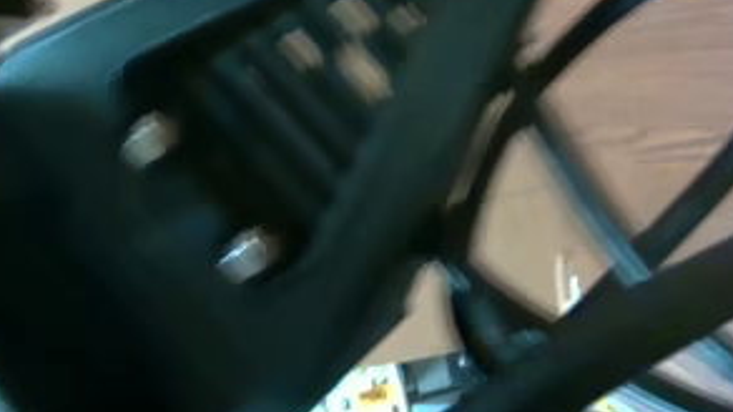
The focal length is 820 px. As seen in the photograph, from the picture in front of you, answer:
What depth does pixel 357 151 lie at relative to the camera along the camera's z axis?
4.41 inches

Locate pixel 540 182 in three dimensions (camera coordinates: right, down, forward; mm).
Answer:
(171, -21, 867)

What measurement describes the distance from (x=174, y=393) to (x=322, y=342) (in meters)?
0.023

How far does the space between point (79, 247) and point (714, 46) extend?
1.661 ft

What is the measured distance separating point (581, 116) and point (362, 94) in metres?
0.685

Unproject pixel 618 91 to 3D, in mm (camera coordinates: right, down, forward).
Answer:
(192, -87, 686)

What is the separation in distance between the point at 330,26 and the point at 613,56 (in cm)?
60.1

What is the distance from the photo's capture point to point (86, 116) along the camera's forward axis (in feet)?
0.363

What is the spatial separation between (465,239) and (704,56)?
0.480 metres

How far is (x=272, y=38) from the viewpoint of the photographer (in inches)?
4.56

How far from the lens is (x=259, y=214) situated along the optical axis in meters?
0.112

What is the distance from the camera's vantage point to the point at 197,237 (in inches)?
4.28

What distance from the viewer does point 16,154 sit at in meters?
0.108

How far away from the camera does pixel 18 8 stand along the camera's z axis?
0.147 m

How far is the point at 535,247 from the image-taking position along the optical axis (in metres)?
0.875

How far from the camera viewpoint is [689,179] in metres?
0.601

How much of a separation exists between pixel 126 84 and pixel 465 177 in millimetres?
49

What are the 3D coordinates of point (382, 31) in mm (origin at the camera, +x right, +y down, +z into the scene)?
(2, -23, 113)
